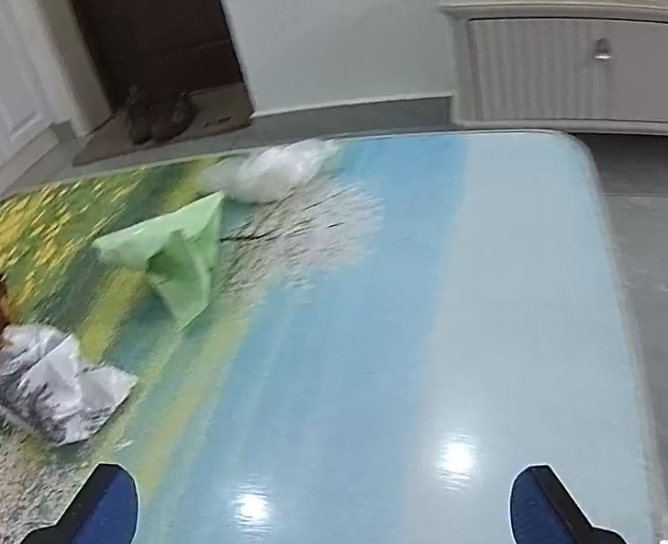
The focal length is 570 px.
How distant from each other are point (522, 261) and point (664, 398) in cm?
58.9

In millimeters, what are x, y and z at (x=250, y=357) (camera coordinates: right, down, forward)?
(-40, 41, 267)

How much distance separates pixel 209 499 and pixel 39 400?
0.096m

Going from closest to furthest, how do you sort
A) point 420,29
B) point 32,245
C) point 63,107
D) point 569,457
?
point 569,457 → point 32,245 → point 420,29 → point 63,107

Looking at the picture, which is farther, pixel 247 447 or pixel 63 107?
pixel 63 107

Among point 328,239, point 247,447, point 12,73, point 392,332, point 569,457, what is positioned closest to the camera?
point 569,457

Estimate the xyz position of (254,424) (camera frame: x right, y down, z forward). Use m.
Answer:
(-0.034, 0.065, 0.234)

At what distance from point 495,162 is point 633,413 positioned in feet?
0.694

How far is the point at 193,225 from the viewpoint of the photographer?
1.017ft

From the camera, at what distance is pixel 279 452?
22.0 centimetres

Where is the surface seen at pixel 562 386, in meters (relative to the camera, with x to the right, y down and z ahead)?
(0.094, 0.045, 0.215)

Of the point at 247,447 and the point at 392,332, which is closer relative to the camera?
the point at 247,447

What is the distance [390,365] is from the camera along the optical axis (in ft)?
0.806

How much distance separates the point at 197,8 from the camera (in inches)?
80.23

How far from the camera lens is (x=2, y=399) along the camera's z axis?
23.0 centimetres

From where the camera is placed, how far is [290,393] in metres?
0.244

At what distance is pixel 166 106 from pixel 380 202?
175.2 cm

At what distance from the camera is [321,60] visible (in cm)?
148.1

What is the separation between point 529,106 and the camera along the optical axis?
44.06 inches

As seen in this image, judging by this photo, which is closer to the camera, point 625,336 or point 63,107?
point 625,336

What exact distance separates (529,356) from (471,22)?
98.3 cm

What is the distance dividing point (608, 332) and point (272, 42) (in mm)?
1442

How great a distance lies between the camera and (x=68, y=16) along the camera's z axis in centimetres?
207.1
